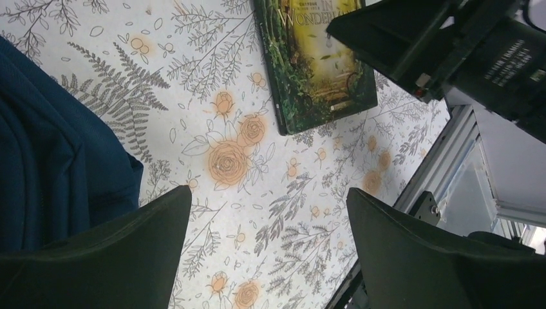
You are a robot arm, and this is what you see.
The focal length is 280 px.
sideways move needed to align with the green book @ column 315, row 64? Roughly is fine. 2 inches right
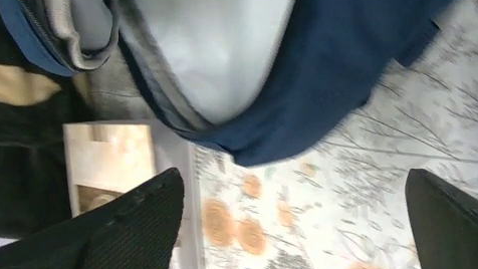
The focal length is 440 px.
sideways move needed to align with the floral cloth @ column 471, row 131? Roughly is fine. 3 inches right
